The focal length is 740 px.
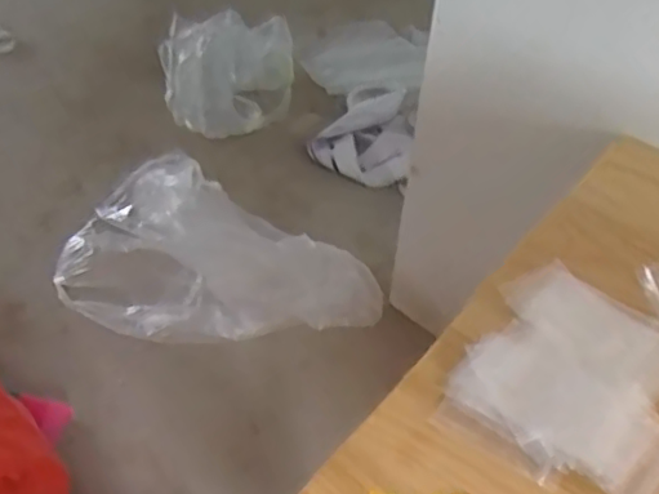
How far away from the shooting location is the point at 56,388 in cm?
115.7

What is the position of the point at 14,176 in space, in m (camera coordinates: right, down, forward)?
(-0.671, -0.152, 1.522)

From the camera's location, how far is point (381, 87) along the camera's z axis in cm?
160.2

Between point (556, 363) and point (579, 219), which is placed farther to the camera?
point (579, 219)

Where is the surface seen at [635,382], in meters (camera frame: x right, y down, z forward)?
(0.246, 0.109, 0.616)

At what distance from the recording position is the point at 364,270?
1222mm

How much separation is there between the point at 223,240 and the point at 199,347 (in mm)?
180

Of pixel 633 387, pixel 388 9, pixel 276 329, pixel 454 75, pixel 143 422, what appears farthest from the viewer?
pixel 388 9

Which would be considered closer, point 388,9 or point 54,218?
point 54,218

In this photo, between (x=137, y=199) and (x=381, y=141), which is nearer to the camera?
(x=137, y=199)

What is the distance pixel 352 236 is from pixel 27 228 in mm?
679

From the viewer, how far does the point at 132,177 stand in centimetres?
122.2

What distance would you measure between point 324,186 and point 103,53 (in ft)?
2.006

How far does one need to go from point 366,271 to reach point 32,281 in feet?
1.861

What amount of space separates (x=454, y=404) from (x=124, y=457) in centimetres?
64.3

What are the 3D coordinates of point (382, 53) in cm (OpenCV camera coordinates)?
(11.9, -44.4, 169.5)

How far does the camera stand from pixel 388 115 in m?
1.611

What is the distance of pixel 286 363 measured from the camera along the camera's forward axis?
1.173 metres

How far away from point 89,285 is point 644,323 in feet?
2.961

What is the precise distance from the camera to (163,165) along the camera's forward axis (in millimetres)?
1232

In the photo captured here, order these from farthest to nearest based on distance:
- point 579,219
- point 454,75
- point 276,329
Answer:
1. point 276,329
2. point 454,75
3. point 579,219

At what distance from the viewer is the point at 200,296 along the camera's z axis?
4.275ft

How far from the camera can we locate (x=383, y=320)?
1.252 meters
